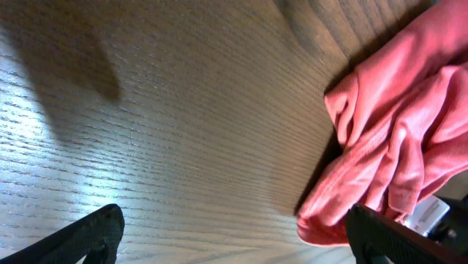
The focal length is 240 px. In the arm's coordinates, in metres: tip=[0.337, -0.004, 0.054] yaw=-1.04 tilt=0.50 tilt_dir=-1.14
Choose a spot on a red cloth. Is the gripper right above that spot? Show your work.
Red cloth: at (397, 107)
Going straight down, the gripper lands at: (182, 140)
Offset right in the picture ≈ 0.176 m
Offset up in the picture ≈ -0.001 m
Picture right, in the arm's axes = (cos(yaw), sin(yaw)) = (cos(-1.04), sin(-1.04)) = (0.506, -0.862)
Picture up, in the arm's axes = (-sin(yaw), cos(yaw)) = (0.862, 0.506)
Move = offset right * picture right + offset up * picture up = 0.176 * (0.506, -0.862) + (-0.001) * (0.862, 0.506) = (0.088, -0.152) m
New position = tip + move = (0.337, -0.004) + (0.088, -0.152) = (0.425, -0.156) m
Length of the move = sqrt(0.088^2 + (-0.152)^2) = 0.176 m
Lined up (within 0.02 m)? 0.176 >= 0.02, so no
